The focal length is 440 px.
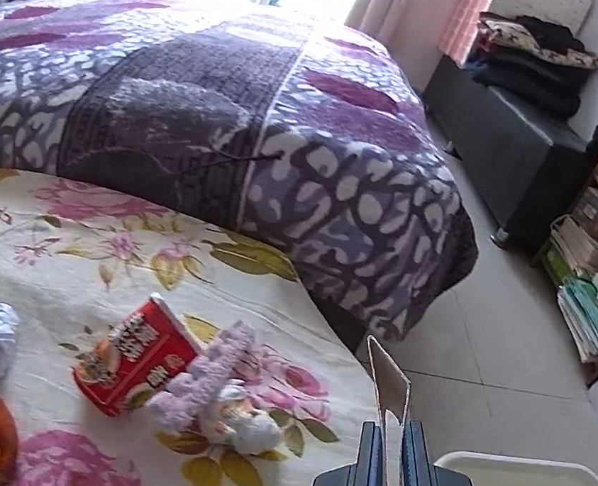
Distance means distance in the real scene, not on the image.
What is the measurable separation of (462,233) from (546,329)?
593mm

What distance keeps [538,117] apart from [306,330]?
128.7cm

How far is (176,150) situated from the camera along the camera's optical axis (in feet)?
1.687

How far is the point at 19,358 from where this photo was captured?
298mm

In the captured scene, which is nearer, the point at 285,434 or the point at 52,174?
the point at 285,434

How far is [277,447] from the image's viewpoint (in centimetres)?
29.7

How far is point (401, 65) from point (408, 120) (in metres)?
1.816

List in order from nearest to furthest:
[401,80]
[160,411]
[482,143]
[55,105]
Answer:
1. [160,411]
2. [55,105]
3. [401,80]
4. [482,143]

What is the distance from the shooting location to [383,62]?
1.168 metres

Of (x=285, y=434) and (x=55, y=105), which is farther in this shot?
(x=55, y=105)

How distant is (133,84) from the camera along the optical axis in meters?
0.558

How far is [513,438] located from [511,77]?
141.7 centimetres

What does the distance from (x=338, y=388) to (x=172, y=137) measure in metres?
0.352

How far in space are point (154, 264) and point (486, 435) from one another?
614mm

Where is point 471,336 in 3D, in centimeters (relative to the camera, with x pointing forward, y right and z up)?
(87.2, 36.9, -19.7)

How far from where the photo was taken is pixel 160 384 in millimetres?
287

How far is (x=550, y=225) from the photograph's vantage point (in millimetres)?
1138

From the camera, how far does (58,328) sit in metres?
0.328

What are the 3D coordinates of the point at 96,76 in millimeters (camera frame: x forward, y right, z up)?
(552, -299, 247)

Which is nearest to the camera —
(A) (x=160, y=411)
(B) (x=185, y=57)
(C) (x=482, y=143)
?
(A) (x=160, y=411)

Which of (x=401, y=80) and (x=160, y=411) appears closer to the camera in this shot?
(x=160, y=411)

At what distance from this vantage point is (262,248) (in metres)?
0.500

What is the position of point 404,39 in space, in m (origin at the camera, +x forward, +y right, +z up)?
(2.229, 0.523, 1.168)
